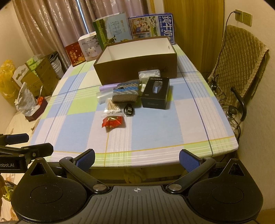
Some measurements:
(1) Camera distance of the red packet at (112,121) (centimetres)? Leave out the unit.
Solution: 40.2
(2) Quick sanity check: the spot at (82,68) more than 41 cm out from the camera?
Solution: Yes.
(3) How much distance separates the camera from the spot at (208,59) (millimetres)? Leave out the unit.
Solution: 928
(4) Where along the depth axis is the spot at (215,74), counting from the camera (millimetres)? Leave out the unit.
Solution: 893
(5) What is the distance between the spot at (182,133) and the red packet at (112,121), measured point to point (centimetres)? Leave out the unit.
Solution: 21.6
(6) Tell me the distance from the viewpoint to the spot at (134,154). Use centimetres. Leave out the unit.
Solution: 34.3
